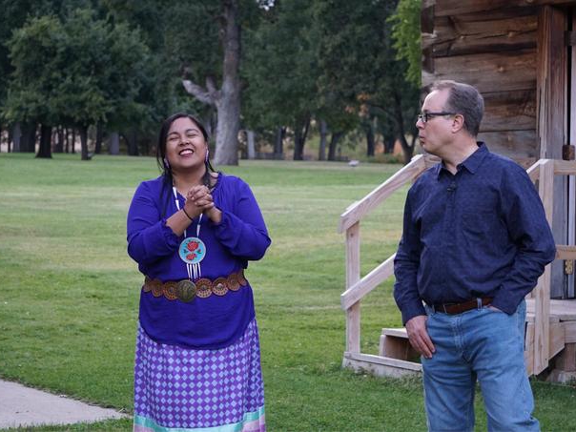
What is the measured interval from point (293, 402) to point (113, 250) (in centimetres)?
1068

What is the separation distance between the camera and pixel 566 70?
30.2 ft

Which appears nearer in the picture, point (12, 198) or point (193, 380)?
point (193, 380)

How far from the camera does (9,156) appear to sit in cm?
6097

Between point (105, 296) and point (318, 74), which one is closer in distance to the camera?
point (105, 296)

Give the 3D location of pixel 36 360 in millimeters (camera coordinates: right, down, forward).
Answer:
(-2013, 1162, 9343)

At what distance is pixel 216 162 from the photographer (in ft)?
199

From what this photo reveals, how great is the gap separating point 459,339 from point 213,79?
60931 millimetres

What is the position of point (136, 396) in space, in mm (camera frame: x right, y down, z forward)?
(-619, 739, 4765)

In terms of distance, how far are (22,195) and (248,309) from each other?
84.9ft

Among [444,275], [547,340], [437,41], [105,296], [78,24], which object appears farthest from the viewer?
[78,24]

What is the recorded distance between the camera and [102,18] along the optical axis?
68.9m

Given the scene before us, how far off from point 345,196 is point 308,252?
1296 cm

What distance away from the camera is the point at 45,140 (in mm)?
62482

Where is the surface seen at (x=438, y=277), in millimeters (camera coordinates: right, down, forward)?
(583, 237, 4476)

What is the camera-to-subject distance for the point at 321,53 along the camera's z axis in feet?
186

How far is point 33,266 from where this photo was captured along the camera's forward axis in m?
16.0

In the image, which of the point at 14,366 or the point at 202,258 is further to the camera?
the point at 14,366

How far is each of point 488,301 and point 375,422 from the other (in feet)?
9.41

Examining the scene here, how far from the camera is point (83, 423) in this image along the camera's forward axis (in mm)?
7016

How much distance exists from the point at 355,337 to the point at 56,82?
53.0m

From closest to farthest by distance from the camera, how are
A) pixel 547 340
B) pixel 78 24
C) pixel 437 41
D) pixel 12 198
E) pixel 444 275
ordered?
1. pixel 444 275
2. pixel 547 340
3. pixel 437 41
4. pixel 12 198
5. pixel 78 24

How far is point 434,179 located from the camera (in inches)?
181
